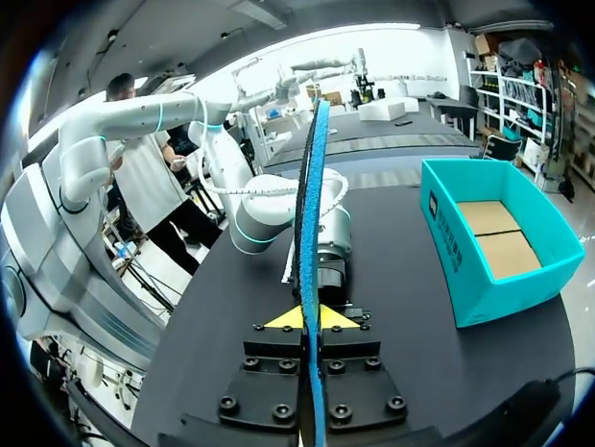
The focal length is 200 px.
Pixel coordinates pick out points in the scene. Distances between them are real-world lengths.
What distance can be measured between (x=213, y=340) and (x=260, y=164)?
1966 millimetres

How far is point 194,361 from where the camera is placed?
12.46 inches

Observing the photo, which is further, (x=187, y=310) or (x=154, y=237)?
(x=154, y=237)

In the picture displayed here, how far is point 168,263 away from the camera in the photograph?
2.157m

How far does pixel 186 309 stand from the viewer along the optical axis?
0.448 m

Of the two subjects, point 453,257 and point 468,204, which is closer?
point 453,257

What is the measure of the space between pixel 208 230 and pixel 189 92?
0.922m

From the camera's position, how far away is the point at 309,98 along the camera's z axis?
11.731 ft

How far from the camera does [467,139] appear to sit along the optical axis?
0.813 m

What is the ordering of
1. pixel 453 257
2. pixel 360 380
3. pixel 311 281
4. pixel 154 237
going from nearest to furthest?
pixel 360 380 < pixel 311 281 < pixel 453 257 < pixel 154 237

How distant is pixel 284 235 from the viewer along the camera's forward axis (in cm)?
57.3

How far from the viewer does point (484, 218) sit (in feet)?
1.183

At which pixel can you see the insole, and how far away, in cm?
(313, 216), 8.8 cm

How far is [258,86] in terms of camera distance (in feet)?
4.866

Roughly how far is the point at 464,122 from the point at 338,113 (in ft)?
7.550

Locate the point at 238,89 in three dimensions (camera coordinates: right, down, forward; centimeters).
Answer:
(-56.1, -121.5, 149.5)

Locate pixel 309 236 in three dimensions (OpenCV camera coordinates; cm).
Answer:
(0.5, 0.6, 8.8)

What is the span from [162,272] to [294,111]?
12.323ft
